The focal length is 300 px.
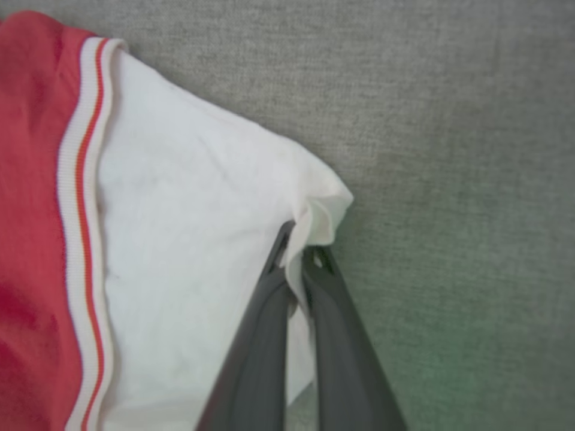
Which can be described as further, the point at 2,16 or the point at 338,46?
the point at 2,16

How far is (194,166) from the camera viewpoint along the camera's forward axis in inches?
4.13

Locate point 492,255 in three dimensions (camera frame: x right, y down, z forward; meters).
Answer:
(0.063, 0.012, 0.087)

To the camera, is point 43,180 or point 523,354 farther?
point 43,180

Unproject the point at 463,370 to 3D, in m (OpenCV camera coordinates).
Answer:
(0.057, 0.051, 0.092)

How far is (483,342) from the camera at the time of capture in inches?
3.53

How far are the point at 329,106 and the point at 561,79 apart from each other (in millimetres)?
68

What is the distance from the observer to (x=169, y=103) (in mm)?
102

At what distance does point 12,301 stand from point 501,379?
0.198 metres

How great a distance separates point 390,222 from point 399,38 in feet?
0.188

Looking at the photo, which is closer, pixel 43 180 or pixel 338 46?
pixel 338 46

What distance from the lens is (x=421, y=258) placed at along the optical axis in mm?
91

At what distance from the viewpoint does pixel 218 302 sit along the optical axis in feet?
0.360

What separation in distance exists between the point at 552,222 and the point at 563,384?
0.052 metres

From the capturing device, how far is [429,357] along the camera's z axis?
0.094m

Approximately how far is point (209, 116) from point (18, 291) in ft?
0.392

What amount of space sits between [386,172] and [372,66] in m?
0.034

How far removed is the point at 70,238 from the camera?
0.116 metres

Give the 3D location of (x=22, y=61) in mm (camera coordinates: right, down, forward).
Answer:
(-100, -58, 106)

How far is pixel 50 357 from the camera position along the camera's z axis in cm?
12.8

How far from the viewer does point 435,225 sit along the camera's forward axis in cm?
8.9
